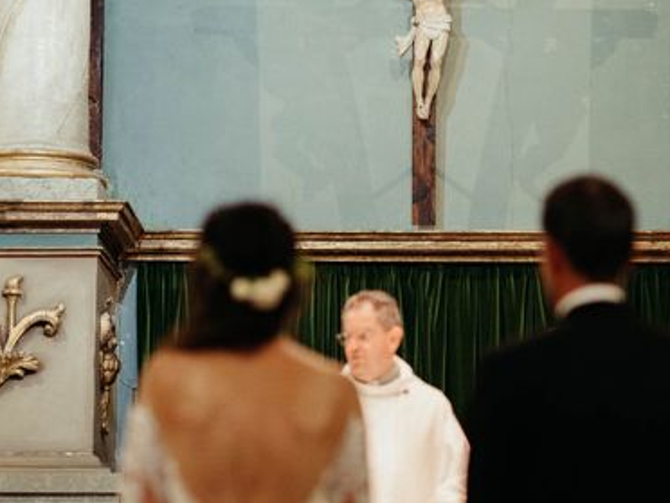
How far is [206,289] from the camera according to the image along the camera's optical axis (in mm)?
4409

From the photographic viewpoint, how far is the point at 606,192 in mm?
4341

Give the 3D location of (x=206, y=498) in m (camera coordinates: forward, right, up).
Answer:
(4.40, -0.26, -0.49)

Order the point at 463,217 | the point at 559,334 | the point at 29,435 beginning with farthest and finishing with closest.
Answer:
the point at 463,217
the point at 29,435
the point at 559,334

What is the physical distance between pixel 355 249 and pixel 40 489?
2.47 metres

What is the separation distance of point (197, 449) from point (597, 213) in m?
0.91

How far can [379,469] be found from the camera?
319 inches

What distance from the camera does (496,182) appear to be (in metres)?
12.0

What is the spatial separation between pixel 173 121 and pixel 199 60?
37 cm

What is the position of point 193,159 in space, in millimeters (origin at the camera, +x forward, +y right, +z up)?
(12005, -765, 497)

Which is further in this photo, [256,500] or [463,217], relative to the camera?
[463,217]

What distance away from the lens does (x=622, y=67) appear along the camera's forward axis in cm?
1200

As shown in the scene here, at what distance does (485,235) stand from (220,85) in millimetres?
1775

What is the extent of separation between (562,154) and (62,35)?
114 inches

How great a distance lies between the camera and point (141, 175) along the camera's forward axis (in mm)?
11993

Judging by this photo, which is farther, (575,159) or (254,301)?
(575,159)

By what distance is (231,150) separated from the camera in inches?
473

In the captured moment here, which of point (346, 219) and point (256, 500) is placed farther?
point (346, 219)

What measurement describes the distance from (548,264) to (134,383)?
721 cm

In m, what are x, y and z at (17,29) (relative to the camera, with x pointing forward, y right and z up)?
(10.66, -1.52, 1.06)

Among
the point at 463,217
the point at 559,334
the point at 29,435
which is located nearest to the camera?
the point at 559,334

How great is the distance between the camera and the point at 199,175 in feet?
39.3

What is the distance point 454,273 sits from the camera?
11476mm
